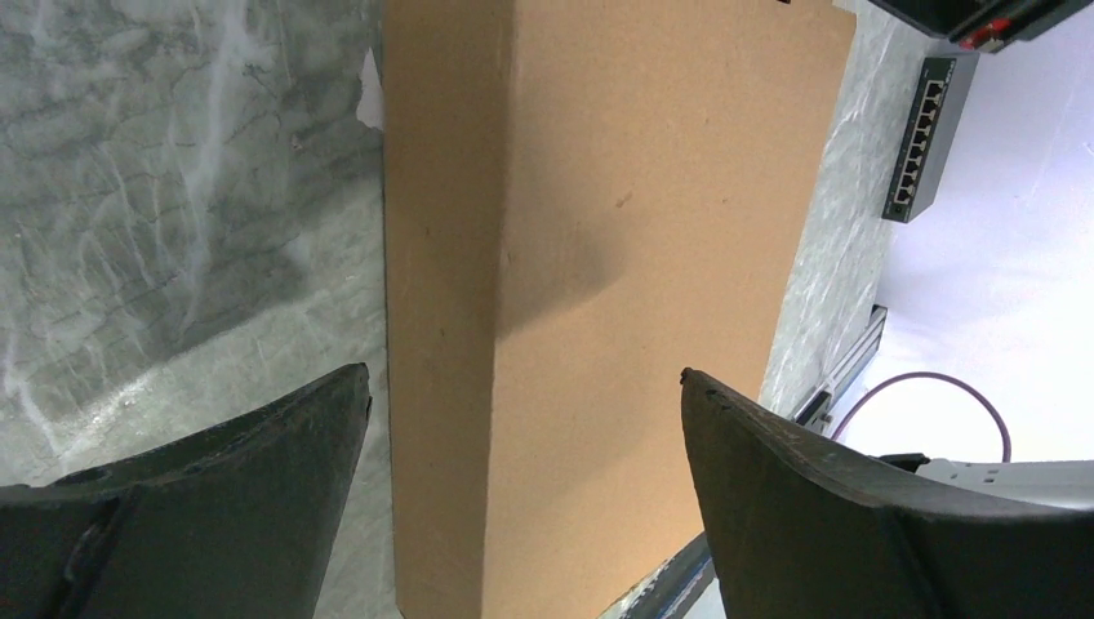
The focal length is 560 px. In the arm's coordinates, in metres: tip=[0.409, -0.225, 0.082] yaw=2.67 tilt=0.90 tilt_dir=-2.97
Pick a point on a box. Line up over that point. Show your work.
Box: at (609, 123)
Going straight down, the gripper lands at: (511, 372)
Gap right in the picture: about 0.030 m
Gap up in the picture: about 0.064 m
Picture right, in the arm's axes = (cos(yaw), sin(yaw)) = (cos(2.67), sin(2.67)) = (-0.891, 0.454)
Picture up, in the arm's axes = (-sin(yaw), cos(yaw)) = (-0.454, -0.891)
Move = gap right * picture right + gap up * picture up = 0.030 * (-0.891, 0.454) + 0.064 * (-0.454, -0.891) = (-0.056, -0.043) m
Target = tip + move = (0.409, -0.225) + (-0.056, -0.043) = (0.353, -0.268) m
Length of the move = sqrt((-0.056)^2 + (-0.043)^2) = 0.071 m
Lined up before the move (within 0.02 m)? 0.071 >= 0.02, so no
